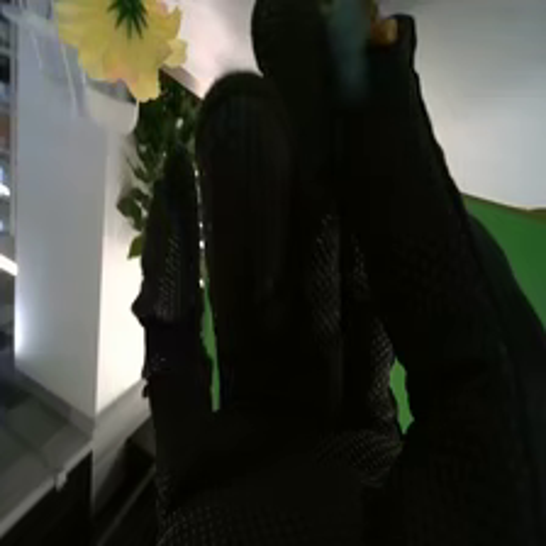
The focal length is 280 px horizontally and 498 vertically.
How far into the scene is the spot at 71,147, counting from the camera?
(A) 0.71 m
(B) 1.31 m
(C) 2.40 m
C
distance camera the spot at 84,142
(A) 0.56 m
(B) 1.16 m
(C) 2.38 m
C
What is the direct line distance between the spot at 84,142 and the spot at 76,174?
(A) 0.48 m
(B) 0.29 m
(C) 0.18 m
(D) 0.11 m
C
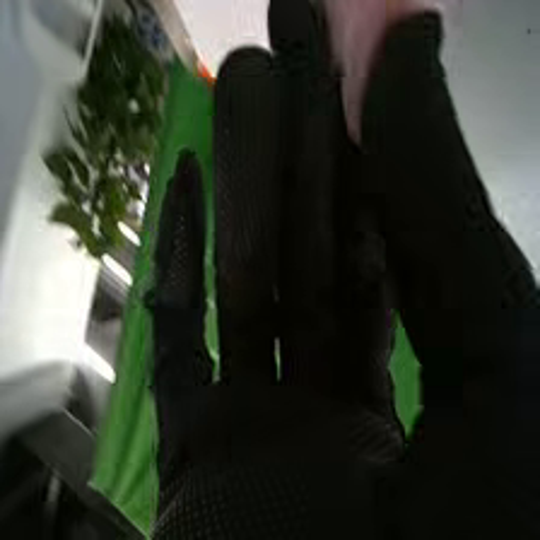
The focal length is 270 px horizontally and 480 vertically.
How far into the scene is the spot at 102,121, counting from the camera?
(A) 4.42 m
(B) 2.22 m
B
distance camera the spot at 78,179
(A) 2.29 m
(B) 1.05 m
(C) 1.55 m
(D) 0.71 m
A
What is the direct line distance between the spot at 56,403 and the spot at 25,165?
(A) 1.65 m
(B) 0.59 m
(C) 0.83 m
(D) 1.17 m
A
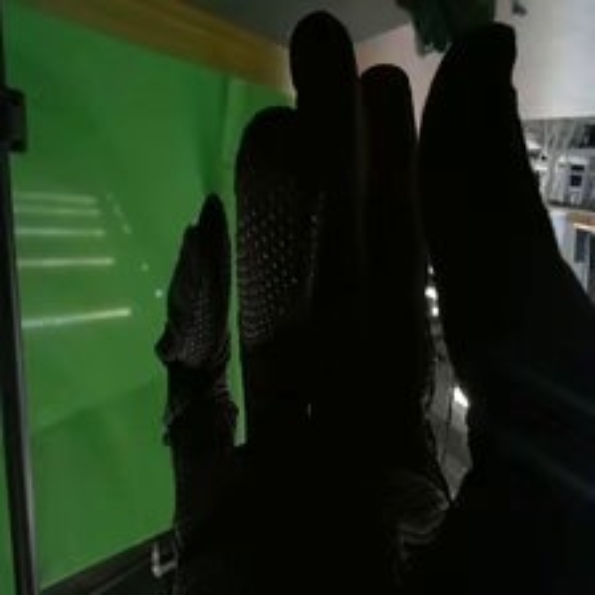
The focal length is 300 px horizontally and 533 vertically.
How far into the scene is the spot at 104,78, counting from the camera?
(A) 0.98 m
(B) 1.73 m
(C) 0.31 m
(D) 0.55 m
A
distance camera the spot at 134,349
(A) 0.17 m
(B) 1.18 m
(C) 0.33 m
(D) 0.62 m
B
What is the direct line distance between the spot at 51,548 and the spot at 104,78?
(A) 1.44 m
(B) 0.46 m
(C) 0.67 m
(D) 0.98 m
D
